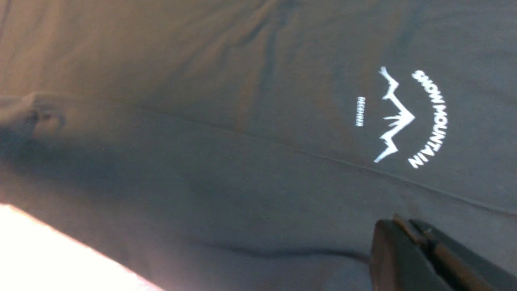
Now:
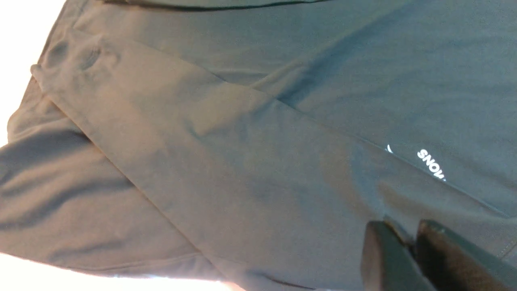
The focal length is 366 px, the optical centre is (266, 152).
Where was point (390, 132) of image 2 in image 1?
[386, 54]
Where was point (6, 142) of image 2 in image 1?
out of view
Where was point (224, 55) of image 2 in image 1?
out of view
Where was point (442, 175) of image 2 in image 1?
[440, 96]
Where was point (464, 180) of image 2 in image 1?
[463, 100]
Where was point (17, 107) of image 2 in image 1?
out of view
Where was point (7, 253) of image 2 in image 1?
out of view
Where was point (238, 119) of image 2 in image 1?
[222, 49]
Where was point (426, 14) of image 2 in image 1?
out of view
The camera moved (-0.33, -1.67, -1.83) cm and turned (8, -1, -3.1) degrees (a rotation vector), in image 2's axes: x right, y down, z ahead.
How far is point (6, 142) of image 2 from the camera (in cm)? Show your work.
Same point in image 1: out of view, so can't triangulate
Depth ≈ 42.6 cm
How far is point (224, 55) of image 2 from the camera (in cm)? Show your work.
Same point in image 1: out of view, so can't triangulate
Depth ≈ 43.7 cm
